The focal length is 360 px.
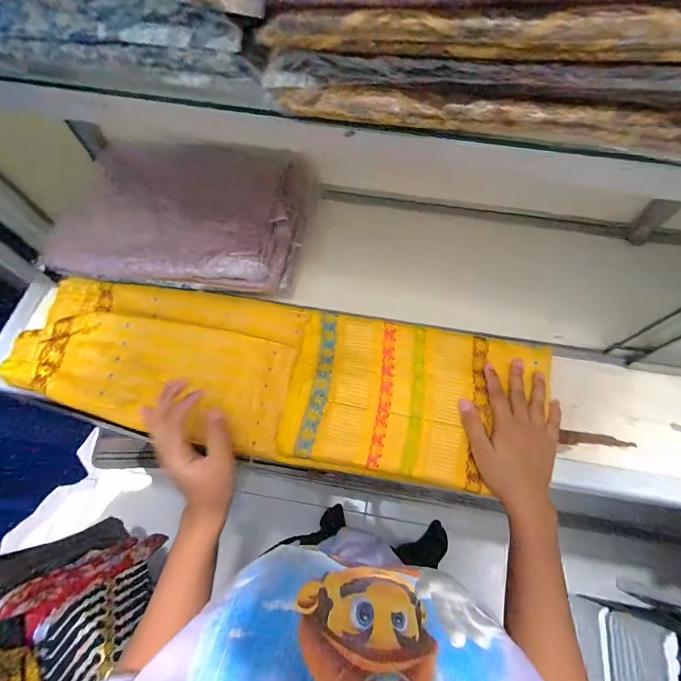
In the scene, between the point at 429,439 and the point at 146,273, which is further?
the point at 146,273

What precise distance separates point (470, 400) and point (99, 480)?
4.692ft

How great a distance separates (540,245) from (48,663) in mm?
980

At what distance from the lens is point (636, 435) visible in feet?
1.343

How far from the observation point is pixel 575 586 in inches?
49.35

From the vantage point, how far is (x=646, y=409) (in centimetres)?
40.9

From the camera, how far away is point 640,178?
476mm

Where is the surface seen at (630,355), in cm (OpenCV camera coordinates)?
(36.6, 1.9, 43.6)

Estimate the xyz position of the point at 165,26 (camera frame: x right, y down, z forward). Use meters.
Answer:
(-0.114, -0.205, 0.243)

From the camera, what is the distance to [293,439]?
38.8 centimetres

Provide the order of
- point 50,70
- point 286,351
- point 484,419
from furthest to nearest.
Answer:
point 286,351
point 484,419
point 50,70

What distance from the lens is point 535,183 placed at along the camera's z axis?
56.6 centimetres

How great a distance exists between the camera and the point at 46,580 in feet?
1.970

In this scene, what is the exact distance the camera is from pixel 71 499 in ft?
4.072

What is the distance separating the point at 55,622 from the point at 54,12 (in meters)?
0.735

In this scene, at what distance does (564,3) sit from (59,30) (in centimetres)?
32.0

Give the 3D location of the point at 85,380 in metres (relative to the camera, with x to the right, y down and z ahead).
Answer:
(-0.289, 0.047, 0.412)

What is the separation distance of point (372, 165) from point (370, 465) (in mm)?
498

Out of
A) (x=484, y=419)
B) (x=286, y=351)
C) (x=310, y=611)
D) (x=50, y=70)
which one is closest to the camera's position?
(x=310, y=611)

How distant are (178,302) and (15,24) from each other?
26.7cm

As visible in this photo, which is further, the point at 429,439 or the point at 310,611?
the point at 429,439

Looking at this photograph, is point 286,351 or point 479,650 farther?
point 286,351

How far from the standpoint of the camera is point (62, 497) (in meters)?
1.230
